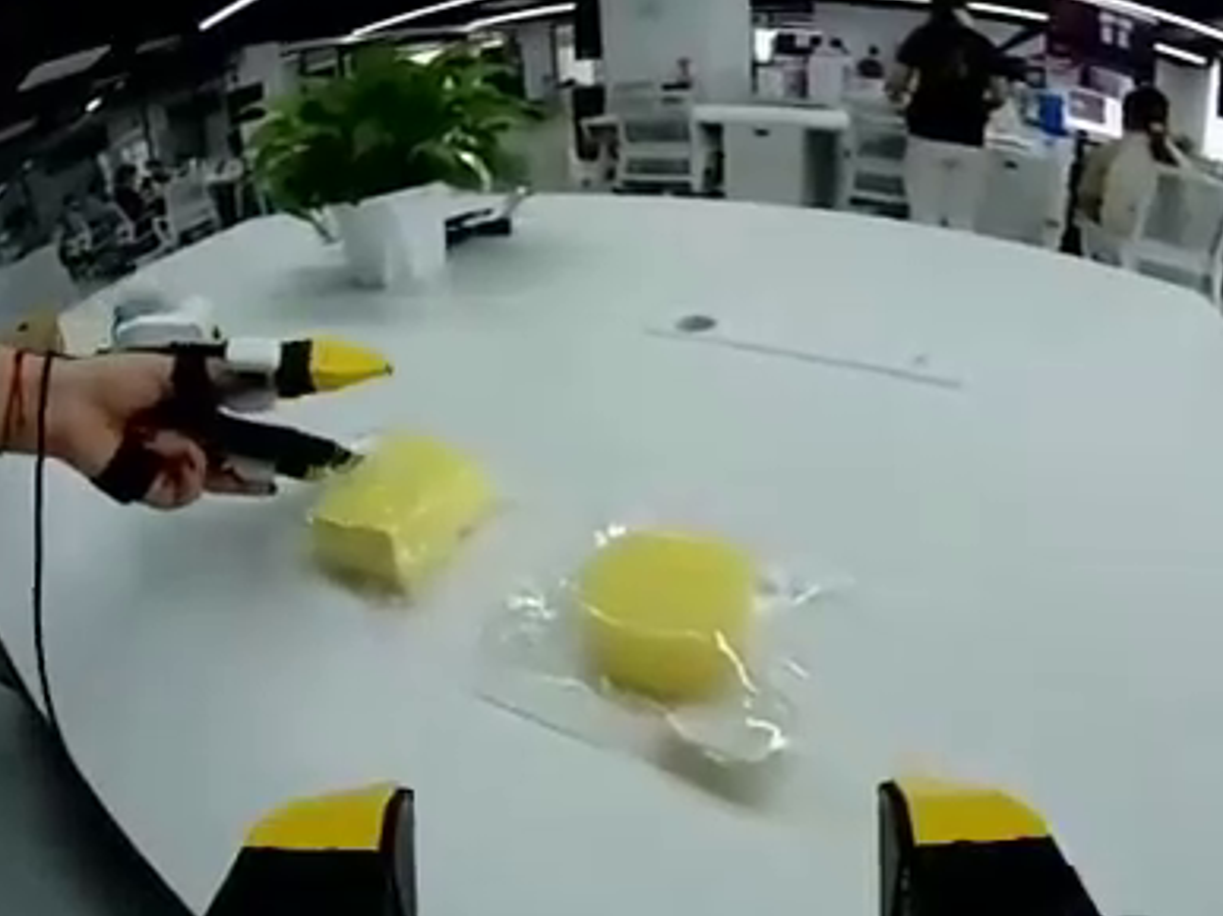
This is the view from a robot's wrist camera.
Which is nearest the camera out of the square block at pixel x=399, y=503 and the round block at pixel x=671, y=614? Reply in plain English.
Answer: Measured from the camera, the closer of the square block at pixel x=399, y=503 and the round block at pixel x=671, y=614 is the round block.
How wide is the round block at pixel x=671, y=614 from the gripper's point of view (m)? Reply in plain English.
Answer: The physical width of the round block at pixel x=671, y=614 comes out to 0.081 m.
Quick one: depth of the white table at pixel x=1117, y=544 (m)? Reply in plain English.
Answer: The white table appears at a camera distance of 0.345 m.
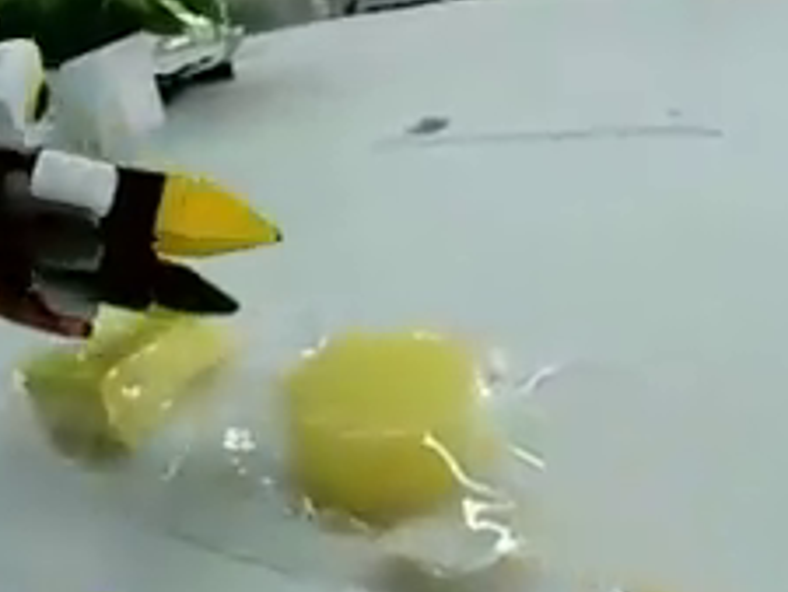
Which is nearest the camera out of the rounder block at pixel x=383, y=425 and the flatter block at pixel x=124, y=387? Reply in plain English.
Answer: Measured from the camera, the closer of the rounder block at pixel x=383, y=425 and the flatter block at pixel x=124, y=387 is the rounder block.
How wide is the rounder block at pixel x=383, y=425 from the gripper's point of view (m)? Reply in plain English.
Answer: The physical width of the rounder block at pixel x=383, y=425 comes out to 0.078 m.
